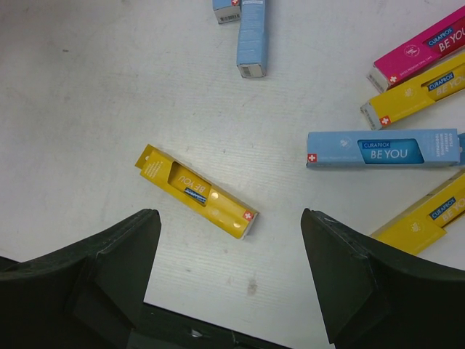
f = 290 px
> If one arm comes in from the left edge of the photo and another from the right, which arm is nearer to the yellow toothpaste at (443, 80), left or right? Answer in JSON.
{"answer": "right"}
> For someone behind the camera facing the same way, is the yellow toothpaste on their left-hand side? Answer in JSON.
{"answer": "no"}
